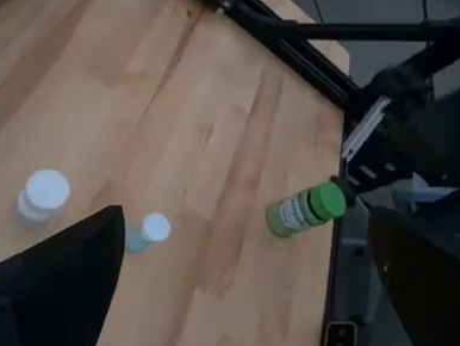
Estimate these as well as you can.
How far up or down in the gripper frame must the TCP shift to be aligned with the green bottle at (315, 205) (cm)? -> 15.3 centimetres down
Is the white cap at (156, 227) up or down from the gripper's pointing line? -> Down
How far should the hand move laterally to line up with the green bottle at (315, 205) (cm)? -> 10.4 centimetres to the right
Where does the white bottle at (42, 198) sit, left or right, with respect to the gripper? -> Left
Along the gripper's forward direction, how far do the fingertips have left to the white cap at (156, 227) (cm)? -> Roughly 21.5 centimetres
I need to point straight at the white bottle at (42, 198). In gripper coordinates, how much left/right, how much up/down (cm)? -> 14.8 centimetres to the left, 7.6 centimetres down
